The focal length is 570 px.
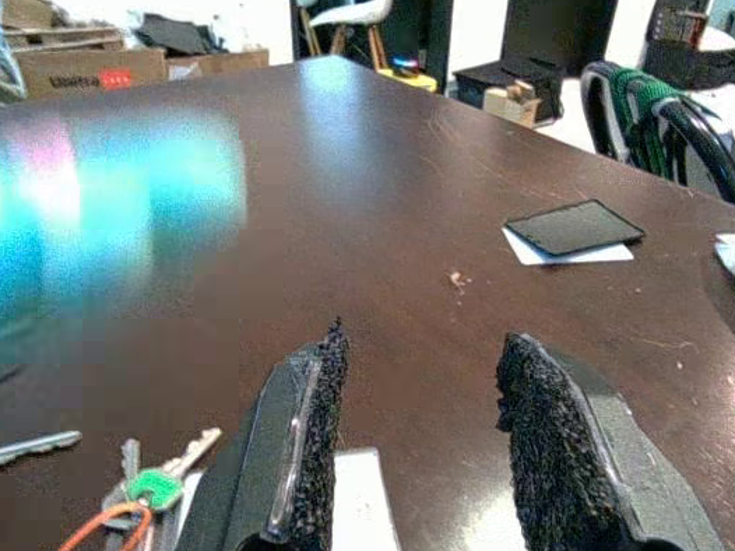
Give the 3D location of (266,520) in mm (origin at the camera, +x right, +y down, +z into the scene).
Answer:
(-12, 30, 68)

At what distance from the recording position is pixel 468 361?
29.5 cm

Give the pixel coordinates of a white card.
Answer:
(359, 519)

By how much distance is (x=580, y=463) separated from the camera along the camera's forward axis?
75 millimetres

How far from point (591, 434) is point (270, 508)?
4.4 cm

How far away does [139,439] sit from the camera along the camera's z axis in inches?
9.76

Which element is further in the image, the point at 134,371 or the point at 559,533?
the point at 134,371

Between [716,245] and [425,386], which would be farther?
[716,245]

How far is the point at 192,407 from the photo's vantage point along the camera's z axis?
0.874 feet

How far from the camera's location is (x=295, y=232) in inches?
16.08

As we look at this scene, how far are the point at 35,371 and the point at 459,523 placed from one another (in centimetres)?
21.9

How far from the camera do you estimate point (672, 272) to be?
13.97 inches

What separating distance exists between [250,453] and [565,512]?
0.145ft

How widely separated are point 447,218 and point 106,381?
251 mm

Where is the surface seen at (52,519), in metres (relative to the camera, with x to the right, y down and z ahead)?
(-0.120, 0.093, 0.214)

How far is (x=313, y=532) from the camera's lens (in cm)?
7.0

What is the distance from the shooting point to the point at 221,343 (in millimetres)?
307

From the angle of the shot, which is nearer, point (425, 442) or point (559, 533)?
point (559, 533)
